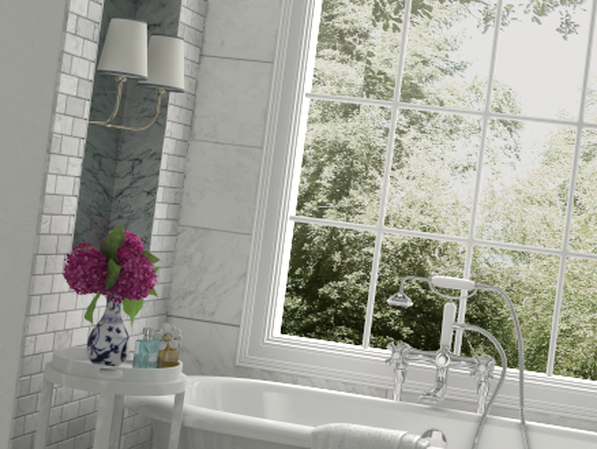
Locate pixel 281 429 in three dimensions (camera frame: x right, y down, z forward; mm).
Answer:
(-52, 656, 3920)

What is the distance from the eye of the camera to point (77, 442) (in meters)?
4.52

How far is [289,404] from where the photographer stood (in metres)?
4.74

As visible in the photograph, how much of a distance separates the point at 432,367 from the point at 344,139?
552 cm

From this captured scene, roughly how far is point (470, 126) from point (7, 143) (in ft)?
20.9

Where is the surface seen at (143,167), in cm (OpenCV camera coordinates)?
(-62, -23, 494)

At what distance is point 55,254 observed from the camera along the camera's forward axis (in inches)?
164

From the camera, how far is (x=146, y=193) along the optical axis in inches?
194

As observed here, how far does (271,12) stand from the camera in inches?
201

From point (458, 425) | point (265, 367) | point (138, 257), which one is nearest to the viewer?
point (138, 257)

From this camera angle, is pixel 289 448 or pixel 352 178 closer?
pixel 289 448

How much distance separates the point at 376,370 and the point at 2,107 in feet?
6.07

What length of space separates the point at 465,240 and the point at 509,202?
5.09 metres

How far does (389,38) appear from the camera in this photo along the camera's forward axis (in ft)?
33.3

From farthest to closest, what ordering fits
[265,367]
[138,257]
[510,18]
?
1. [510,18]
2. [265,367]
3. [138,257]

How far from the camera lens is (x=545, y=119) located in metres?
4.81

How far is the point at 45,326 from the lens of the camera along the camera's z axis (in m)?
4.16

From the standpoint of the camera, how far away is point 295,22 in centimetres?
506

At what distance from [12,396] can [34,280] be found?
384 millimetres

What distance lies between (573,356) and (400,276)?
5.16 ft

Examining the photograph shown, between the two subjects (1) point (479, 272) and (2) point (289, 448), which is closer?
(2) point (289, 448)

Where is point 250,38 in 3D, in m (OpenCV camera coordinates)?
(-0.20, -0.78, 5.12)
